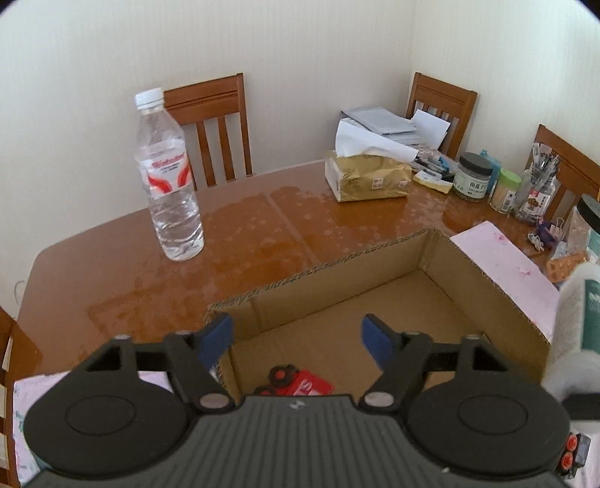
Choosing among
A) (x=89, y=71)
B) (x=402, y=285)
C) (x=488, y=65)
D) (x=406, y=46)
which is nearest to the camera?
(x=402, y=285)

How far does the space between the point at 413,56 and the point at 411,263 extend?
56.91 inches

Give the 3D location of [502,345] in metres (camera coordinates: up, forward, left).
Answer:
(-0.095, 0.215, -0.209)

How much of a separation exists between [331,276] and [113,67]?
105.5 cm

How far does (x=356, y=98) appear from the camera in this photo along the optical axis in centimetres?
120.3

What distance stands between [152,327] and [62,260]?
26.7 centimetres

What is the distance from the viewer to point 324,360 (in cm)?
24.3

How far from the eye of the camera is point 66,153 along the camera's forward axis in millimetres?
754

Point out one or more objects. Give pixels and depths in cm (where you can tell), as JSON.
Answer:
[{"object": "wooden table", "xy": [113, 270], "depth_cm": 34.5}, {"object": "gold tissue pack", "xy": [369, 176], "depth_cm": 42.4}, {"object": "clear water bottle", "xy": [169, 176]}]

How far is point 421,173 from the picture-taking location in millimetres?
517

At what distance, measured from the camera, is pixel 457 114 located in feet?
3.35

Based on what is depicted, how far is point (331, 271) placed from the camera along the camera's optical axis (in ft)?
0.83

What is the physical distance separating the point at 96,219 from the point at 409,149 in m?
1.20

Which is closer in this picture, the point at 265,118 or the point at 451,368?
the point at 451,368

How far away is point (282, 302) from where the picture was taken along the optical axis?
0.25m

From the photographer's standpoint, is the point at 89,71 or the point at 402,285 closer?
the point at 402,285

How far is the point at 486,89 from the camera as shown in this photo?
857 millimetres

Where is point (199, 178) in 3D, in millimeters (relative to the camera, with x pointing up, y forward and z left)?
(296, 1058, 393)
